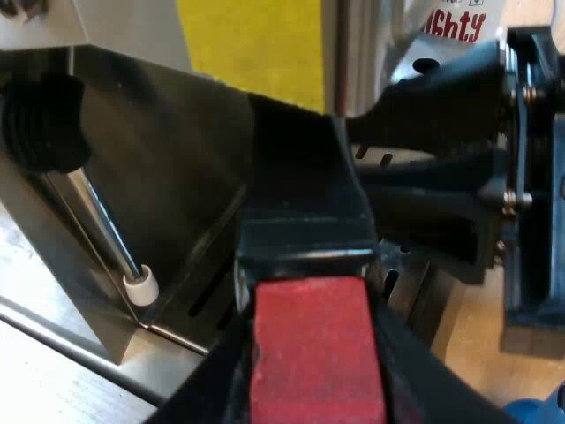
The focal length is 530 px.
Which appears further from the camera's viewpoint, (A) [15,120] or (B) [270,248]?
(A) [15,120]

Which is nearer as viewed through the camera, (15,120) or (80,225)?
(15,120)

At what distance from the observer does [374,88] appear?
82 millimetres

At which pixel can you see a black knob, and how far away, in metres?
(40, 119), 0.151 metres

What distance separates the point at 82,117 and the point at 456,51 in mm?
289

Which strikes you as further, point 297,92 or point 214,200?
point 214,200

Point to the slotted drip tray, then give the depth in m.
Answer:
(199,309), 0.254 m

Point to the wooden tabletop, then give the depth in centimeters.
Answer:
[468,344], 29.8 centimeters

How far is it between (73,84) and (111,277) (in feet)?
0.30

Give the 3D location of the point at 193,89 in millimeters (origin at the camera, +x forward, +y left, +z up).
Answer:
(233, 41, 59)

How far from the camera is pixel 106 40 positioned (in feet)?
0.32

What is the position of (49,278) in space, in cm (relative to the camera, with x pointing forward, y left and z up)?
(27.4, 12.1, -2.7)

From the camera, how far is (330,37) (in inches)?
2.94

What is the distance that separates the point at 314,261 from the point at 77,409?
7.33 inches

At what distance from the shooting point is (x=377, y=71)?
8.0cm

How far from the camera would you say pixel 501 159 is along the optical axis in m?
0.18

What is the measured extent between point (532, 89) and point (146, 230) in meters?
0.16

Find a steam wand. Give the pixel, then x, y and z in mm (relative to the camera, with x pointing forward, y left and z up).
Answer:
(106, 221), at (197, 67, 1)

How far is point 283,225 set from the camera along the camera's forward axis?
92 mm

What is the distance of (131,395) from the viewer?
234 mm

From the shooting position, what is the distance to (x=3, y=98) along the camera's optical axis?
0.477 ft
